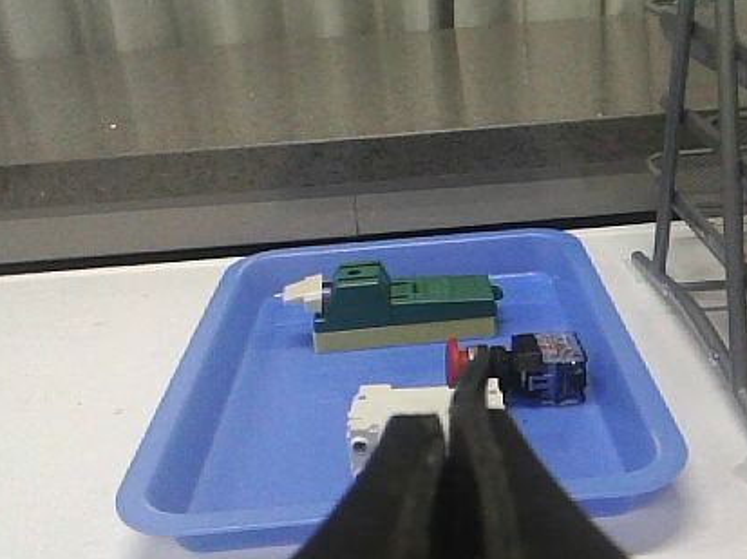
Aligning the TCP with the white boxy component located at x=378, y=402 requires a shift to the left.
In camera coordinates, the white boxy component located at x=378, y=402 has a depth of 44.1 cm.
